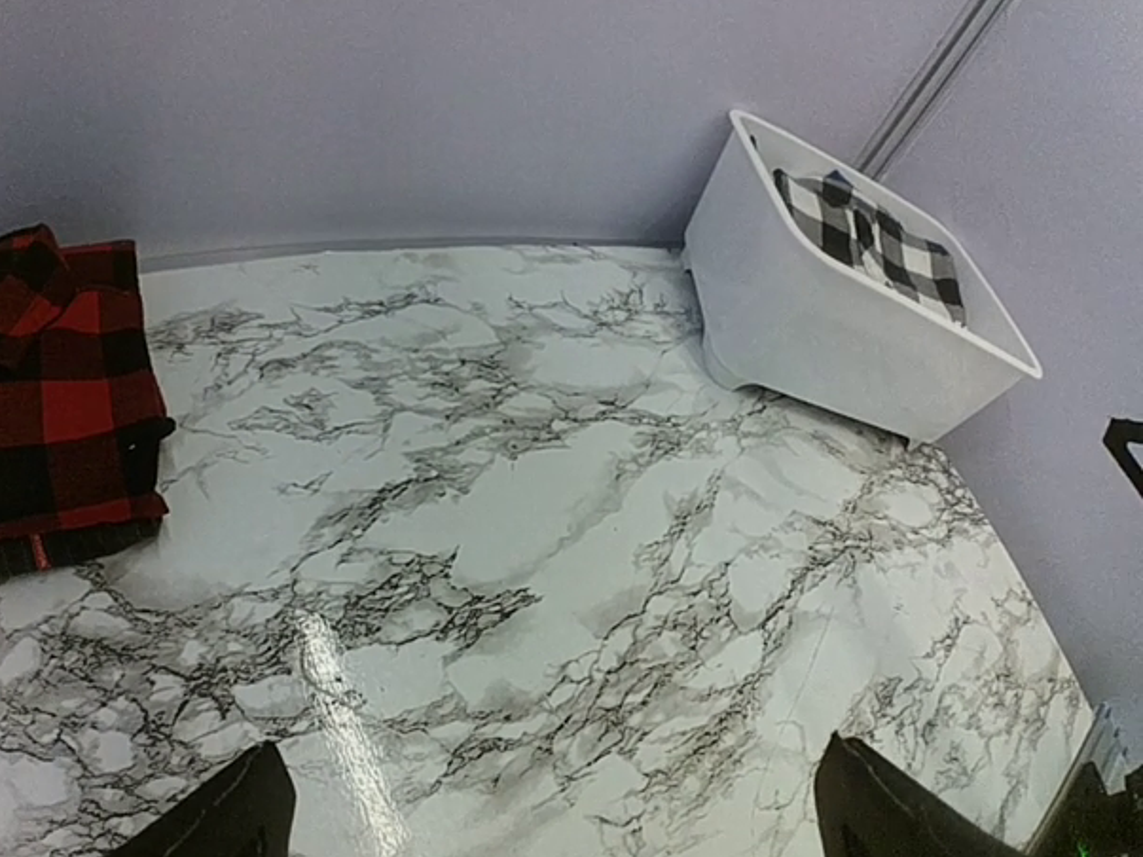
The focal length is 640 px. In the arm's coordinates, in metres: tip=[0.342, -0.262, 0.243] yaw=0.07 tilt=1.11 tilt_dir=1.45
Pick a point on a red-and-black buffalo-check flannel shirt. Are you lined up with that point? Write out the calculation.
Red-and-black buffalo-check flannel shirt: at (50, 423)
Where the gripper would land if lowered straight down: (385, 838)
Gap right in the image ≈ -0.207 m
Gap up in the image ≈ 0.155 m
Image right, in the arm's axes = (cos(yaw), sin(yaw)) = (cos(0.07), sin(0.07)) = (0.998, 0.070)
Image up, in the arm's axes = (-sin(yaw), cos(yaw)) = (-0.070, 0.998)
Move = gap right × image right + gap up × image up = -0.207 × (0.998, 0.070) + 0.155 × (-0.070, 0.998) = (-0.217, 0.140) m
Goal = tip + move = (0.342, -0.262) + (-0.217, 0.140) = (0.125, -0.122) m
Length of the move = √((-0.217)² + 0.140²) = 0.258 m
Lined up (within 0.02 m)? 0.258 ≥ 0.02, so no
